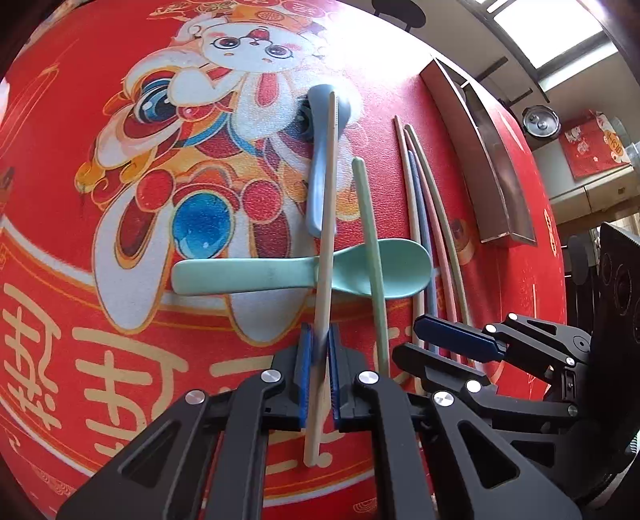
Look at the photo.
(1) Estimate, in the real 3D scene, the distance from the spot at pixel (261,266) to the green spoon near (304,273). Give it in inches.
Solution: 0.8
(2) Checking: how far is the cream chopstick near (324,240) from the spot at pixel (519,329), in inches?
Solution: 5.4
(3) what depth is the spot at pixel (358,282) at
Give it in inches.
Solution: 5.4
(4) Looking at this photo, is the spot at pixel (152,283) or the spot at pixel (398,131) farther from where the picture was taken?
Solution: spot at pixel (398,131)
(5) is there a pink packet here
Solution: No.
